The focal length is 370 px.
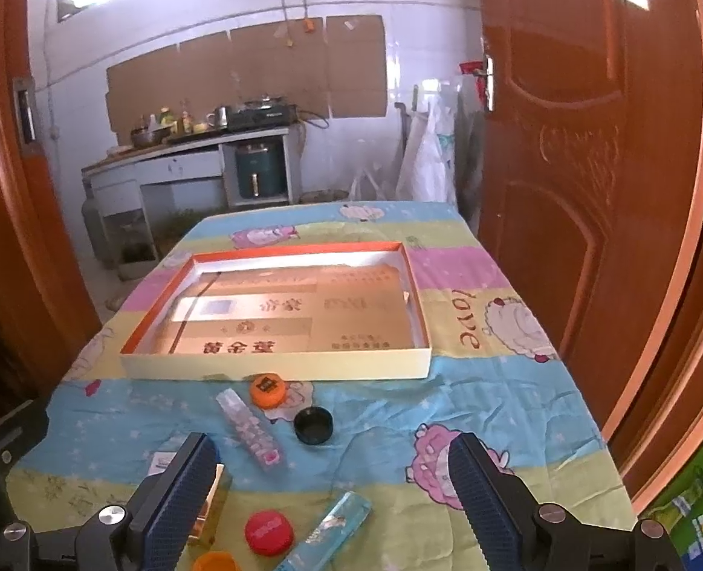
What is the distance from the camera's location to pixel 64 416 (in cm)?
27.5

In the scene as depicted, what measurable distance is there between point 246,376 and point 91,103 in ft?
8.900

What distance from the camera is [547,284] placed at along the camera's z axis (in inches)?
31.40

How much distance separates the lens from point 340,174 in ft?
7.318

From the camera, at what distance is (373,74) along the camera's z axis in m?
1.963

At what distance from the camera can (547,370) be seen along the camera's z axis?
0.321 m

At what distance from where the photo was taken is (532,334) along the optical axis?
1.215 ft

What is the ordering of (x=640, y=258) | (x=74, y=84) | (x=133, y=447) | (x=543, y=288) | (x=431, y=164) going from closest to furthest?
(x=133, y=447) < (x=640, y=258) < (x=543, y=288) < (x=431, y=164) < (x=74, y=84)

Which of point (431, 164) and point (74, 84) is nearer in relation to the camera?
point (431, 164)

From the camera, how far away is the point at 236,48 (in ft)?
6.079

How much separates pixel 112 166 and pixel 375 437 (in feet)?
6.748

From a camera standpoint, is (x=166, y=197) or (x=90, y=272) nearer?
(x=166, y=197)

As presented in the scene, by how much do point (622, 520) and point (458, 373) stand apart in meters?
0.198

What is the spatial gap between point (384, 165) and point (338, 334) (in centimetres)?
200.1

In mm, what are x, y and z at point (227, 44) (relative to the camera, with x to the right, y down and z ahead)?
(-714, -1497, 1834)

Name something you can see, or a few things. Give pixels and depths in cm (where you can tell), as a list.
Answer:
- clear bottle [249,429]
- shallow orange-rimmed tray [276,369]: 31.5 cm
- light-blue packet [321,544]: 18.1 cm
- desk [494,426]: 26.6 cm

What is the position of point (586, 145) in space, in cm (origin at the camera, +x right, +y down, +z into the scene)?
(44.7, -28.4, 57.8)

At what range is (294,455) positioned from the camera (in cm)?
25.2
